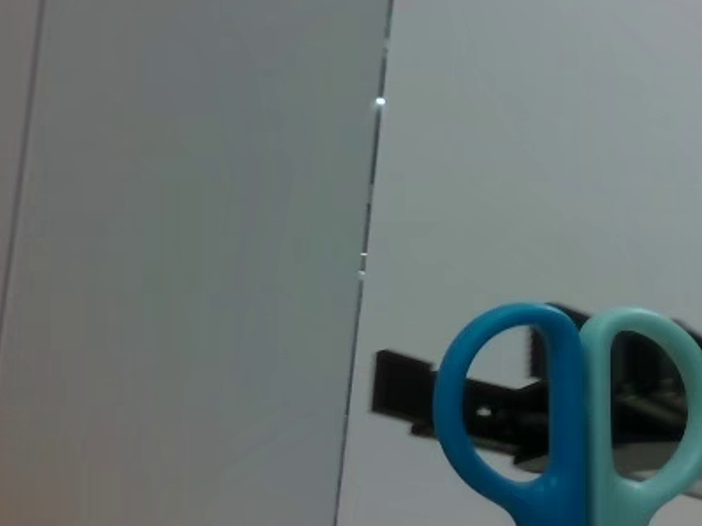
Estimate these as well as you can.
- Which is closest to the camera between the surface at (315, 496) and the surface at (136, 16)?
- Looks like the surface at (136, 16).
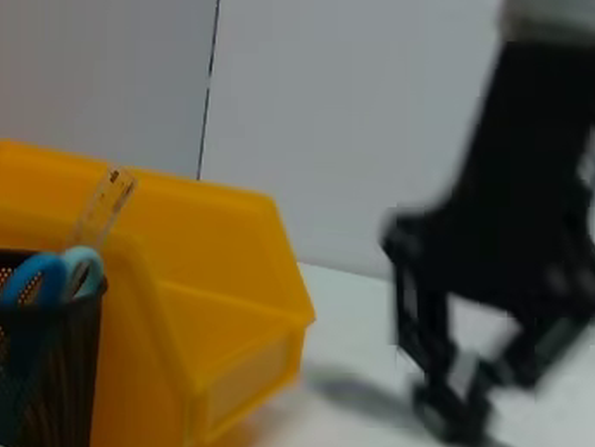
- Which is closest to the camera between the surface at (62, 28) and the surface at (442, 140)?
- Looks like the surface at (62, 28).
